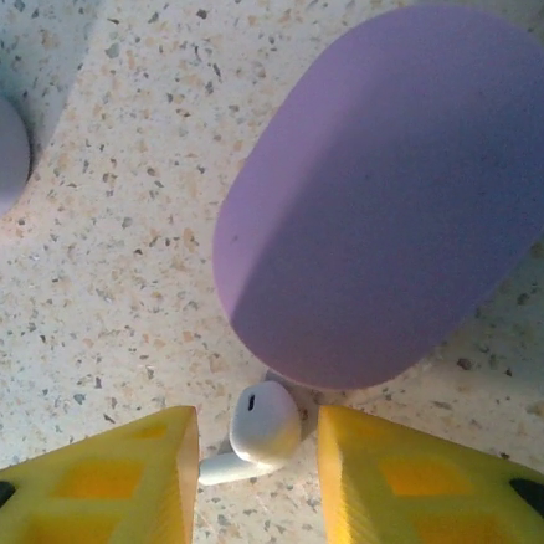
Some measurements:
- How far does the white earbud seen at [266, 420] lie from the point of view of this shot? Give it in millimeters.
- 100 mm
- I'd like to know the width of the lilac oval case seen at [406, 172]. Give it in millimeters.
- 39 mm
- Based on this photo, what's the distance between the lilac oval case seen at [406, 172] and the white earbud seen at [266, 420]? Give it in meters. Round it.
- 0.06 m
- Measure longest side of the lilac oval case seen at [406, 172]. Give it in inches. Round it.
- 2 in
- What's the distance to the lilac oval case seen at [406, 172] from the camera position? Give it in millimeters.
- 65 mm
